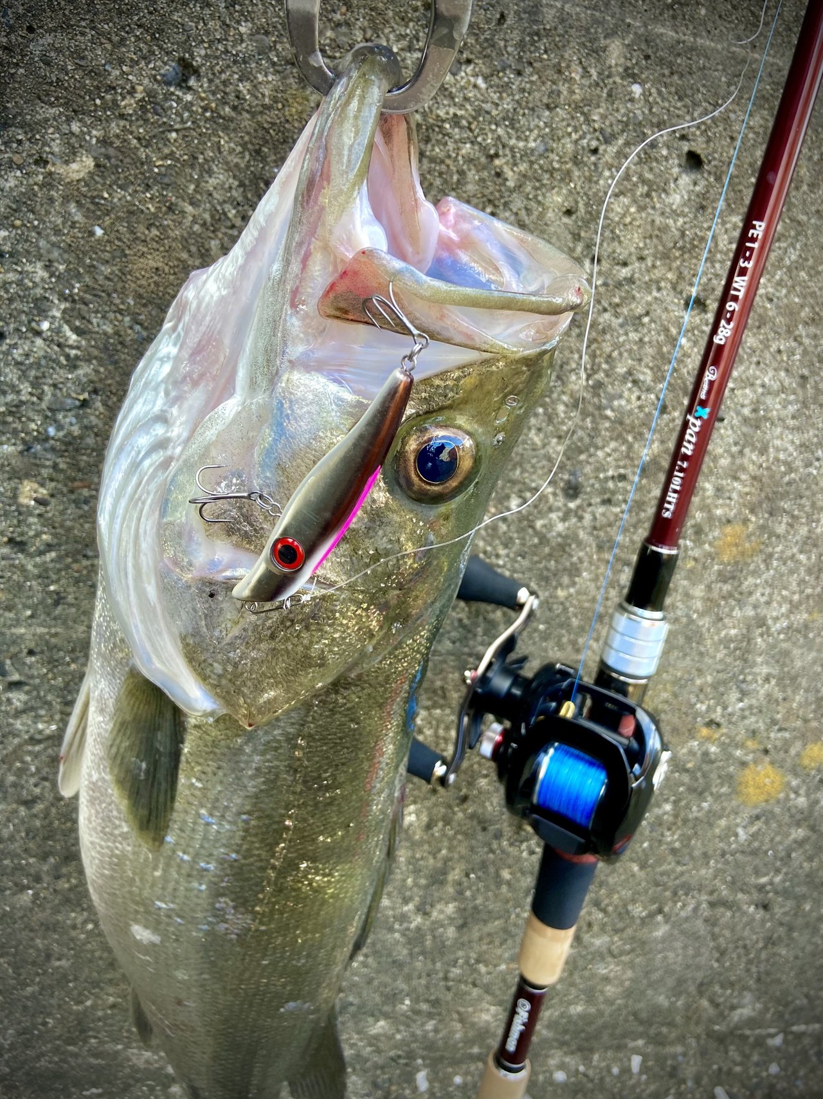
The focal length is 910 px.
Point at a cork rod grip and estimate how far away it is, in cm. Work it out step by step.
Position in the image: (544, 952)
Edge pixels: (537, 987), (547, 925)
Size in pixels = sqrt((547 - 537)^2 + (987 - 925)^2) = 63 px
Actual size ≈ 3.4 cm
Depth = focal length * actual size / size in pixels = 910 * 3.4 / 63 = 49.1 cm
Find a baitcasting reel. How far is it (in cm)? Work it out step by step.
Position in the image: (554, 741)
Edge pixels: (460, 593), (629, 840)
Size in pixels = sqrt((629 - 460)^2 + (840 - 593)^2) = 299 px
Actual size ≈ 14.1 cm
Depth = focal length * actual size / size in pixels = 910 * 14.1 / 299 = 42.9 cm
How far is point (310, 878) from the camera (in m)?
0.416
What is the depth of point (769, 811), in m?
0.651
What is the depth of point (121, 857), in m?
0.422
